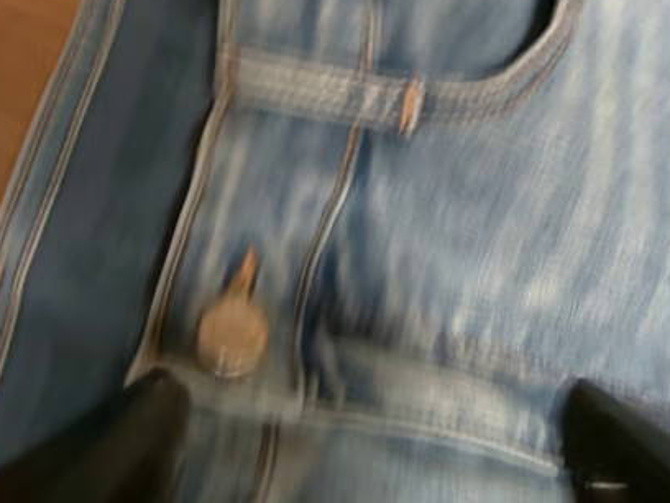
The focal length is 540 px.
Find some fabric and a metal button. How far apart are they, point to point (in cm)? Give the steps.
Fabric: pixel (534, 132), depth ≈ 17.5 cm
Metal button: pixel (232, 327), depth ≈ 14.8 cm
Difference across the image ≈ 10.9 cm
Depth difference = 17.5 - 14.8 = 2.7 cm
Total distance = √(difference across the image² + depth difference²) = √(10.9² + 2.7²) = 11.2 cm
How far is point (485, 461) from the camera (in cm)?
17.6
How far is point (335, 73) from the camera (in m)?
0.154
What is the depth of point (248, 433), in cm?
15.1
